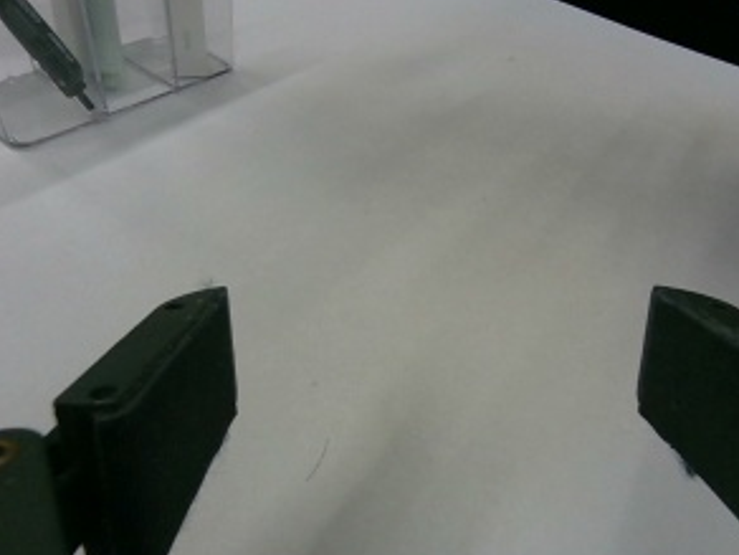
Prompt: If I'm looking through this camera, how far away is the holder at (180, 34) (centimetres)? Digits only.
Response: 27.5

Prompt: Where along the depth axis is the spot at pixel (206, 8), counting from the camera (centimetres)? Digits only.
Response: 28.0

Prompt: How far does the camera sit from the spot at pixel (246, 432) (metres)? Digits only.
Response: 0.164

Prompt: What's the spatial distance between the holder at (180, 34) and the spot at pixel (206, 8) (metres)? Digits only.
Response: 0.019

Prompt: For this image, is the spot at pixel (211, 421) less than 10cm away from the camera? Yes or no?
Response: Yes.

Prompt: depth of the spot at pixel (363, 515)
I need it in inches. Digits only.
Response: 5.9

